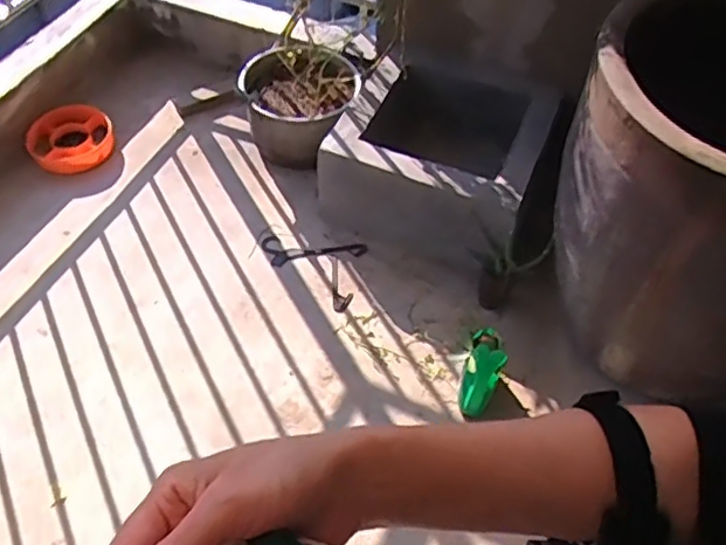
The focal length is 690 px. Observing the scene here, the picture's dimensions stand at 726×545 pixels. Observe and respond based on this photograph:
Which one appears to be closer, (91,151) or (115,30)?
(91,151)

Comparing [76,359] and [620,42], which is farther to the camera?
[76,359]

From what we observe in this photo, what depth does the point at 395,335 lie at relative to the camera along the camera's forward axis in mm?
1701

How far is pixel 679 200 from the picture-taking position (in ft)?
3.551

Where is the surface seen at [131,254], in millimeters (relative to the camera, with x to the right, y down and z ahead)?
(-652, -51, 1932)

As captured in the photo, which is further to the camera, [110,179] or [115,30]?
[115,30]

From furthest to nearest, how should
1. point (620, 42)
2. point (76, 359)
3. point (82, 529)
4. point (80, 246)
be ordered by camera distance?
1. point (80, 246)
2. point (76, 359)
3. point (82, 529)
4. point (620, 42)

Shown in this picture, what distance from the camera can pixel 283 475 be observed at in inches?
12.53

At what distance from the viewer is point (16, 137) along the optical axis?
6.628 ft

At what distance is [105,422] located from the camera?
158.7 cm

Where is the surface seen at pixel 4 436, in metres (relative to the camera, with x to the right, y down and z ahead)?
(-0.810, 0.370, 1.543)

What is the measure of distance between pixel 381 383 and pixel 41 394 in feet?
2.609

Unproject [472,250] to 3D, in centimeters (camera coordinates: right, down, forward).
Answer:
(27.0, -5.3, 170.1)

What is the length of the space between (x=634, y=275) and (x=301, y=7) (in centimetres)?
120.7

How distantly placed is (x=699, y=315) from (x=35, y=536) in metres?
1.393

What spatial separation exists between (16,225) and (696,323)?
5.750ft

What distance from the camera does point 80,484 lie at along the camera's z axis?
1493 mm

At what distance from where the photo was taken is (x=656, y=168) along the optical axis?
105.3cm

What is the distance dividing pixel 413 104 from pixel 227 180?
0.590m

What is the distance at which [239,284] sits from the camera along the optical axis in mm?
1782

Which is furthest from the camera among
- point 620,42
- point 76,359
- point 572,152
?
point 76,359

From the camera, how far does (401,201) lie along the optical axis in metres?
1.720

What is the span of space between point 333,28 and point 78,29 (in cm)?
88.7
